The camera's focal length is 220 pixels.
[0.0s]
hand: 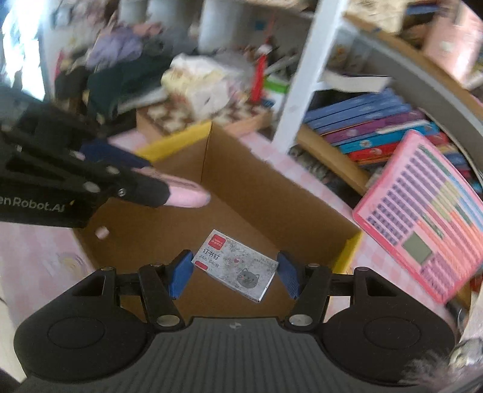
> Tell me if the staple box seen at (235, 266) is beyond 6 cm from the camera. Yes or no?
yes
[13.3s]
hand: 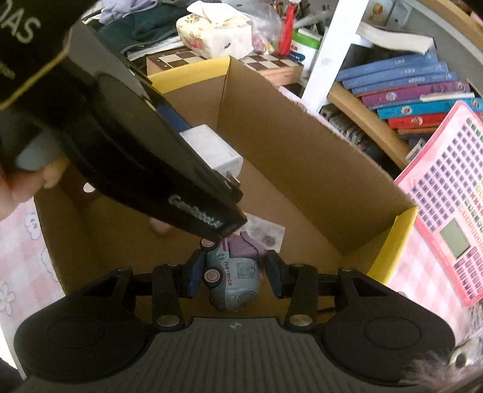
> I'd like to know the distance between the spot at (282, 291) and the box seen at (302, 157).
15.3 cm
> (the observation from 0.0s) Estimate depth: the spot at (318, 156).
45.7 cm
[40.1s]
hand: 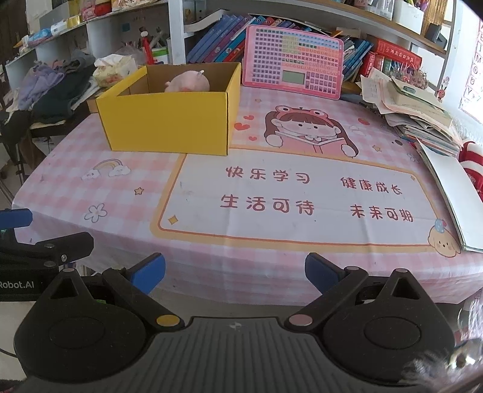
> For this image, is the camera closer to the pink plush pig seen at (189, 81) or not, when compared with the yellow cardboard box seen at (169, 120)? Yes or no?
no
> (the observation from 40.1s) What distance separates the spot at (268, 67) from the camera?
60.7 cm
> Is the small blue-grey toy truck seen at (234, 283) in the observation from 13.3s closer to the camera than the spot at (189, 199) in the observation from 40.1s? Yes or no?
yes
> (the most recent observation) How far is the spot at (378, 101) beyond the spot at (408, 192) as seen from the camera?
13.6 cm
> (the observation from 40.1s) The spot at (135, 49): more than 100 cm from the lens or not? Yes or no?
no
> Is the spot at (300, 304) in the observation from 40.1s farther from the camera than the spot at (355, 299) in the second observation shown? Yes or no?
yes
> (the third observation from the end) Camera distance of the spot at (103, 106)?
40.9 cm
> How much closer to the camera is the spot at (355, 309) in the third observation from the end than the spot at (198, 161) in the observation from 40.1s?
32.8 cm
